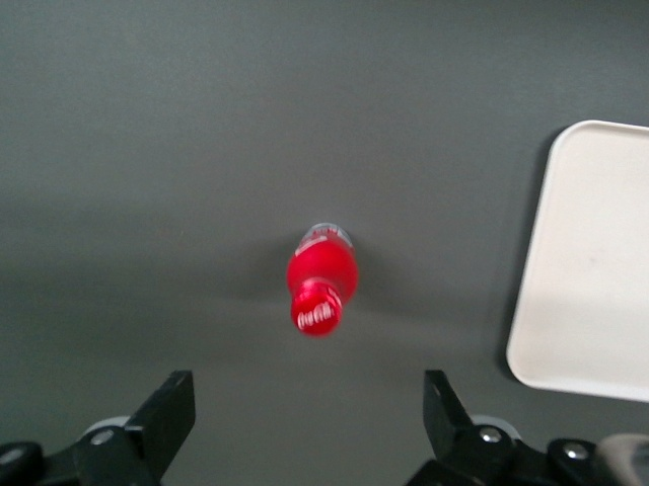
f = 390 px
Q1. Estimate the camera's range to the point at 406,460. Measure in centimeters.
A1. About 42.8 centimeters

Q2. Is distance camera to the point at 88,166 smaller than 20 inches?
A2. Yes

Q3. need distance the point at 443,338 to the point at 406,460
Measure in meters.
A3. About 0.146 meters

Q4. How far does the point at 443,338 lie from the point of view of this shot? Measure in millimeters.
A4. About 404 millimeters

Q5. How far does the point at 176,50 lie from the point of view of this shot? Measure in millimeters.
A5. About 355 millimeters

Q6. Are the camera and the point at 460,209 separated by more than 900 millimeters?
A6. No

